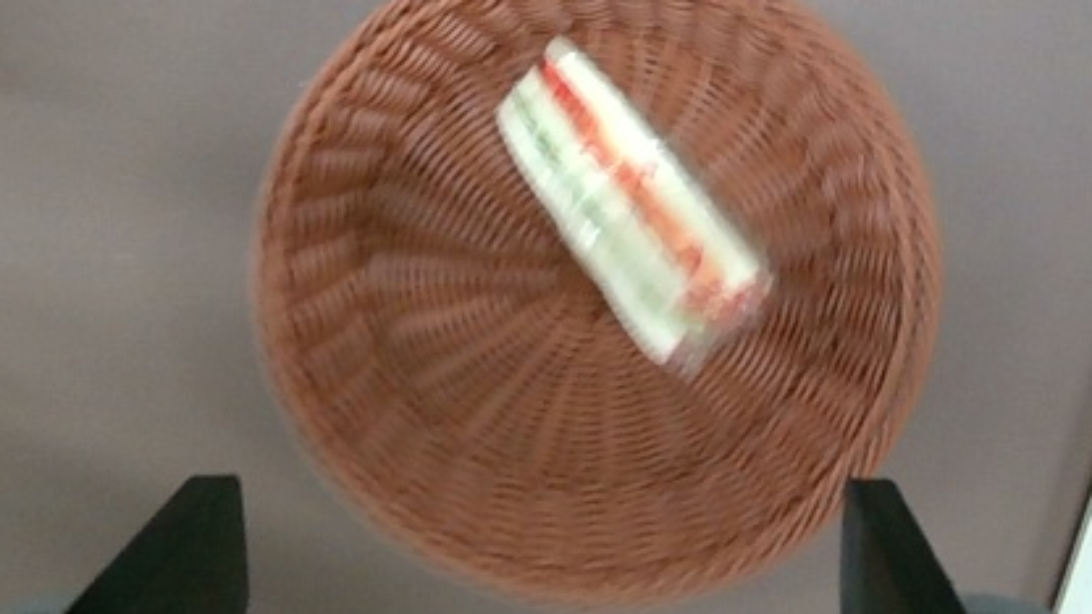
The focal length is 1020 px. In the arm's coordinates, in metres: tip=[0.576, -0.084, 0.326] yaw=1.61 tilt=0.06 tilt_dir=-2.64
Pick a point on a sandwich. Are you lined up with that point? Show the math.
Sandwich: pixel (633, 203)
Going straight down, the gripper lands at: (607, 247)
Error right in the picture ≈ 0.010 m
Error up in the picture ≈ 0.015 m
Picture right, in the arm's axes = (cos(yaw), sin(yaw)) = (cos(1.61), sin(1.61)) = (-0.039, 0.999)
Picture up, in the arm's axes = (-sin(yaw), cos(yaw)) = (-0.999, -0.039)
Move = error right × picture right + error up × picture up = 0.010 × (-0.039, 0.999) + 0.015 × (-0.999, -0.039) = (-0.015, 0.009) m
Goal = tip + move = (0.576, -0.084) + (-0.015, 0.009) = (0.561, -0.075) m
Distance to move = √((-0.015)² + 0.009²) = 0.017 m
Lined up (within 0.02 m)? 0.017 < 0.02, so yes
